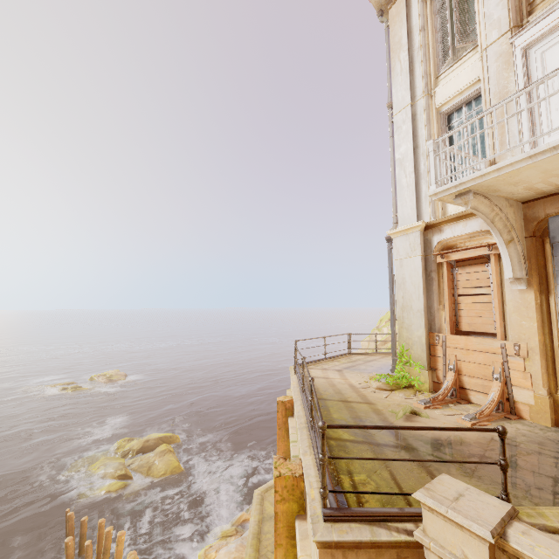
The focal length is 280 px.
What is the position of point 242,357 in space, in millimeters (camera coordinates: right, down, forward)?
(-8135, 17131, 61250)

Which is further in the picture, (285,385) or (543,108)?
(285,385)

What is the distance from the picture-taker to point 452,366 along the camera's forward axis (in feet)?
23.5

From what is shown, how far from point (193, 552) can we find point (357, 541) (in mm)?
14866

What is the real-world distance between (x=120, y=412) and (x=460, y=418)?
3377 centimetres

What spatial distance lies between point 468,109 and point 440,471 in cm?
865

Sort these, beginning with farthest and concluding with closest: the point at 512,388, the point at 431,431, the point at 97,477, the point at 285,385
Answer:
the point at 285,385 > the point at 97,477 > the point at 512,388 > the point at 431,431

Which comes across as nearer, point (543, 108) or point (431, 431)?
point (431, 431)

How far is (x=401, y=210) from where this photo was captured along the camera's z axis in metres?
8.81

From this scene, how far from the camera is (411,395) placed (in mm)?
7301

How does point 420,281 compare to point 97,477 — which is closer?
point 420,281

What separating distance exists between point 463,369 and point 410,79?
8.74 meters

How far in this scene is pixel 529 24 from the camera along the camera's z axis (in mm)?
5965

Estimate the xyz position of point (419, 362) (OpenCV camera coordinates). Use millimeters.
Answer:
(3926, 2312, 7828)

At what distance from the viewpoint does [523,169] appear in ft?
15.0

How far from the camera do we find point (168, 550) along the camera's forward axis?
13.0 meters

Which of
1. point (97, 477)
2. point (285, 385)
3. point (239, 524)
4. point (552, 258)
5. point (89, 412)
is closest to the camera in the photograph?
point (552, 258)

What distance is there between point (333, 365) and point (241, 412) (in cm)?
2224

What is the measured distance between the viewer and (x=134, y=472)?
57.9ft

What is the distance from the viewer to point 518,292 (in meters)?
6.04

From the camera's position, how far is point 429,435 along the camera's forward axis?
16.9 ft

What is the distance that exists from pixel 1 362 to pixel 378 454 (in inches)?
3174

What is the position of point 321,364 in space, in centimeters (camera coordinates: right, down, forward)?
(172, 346, 1137)
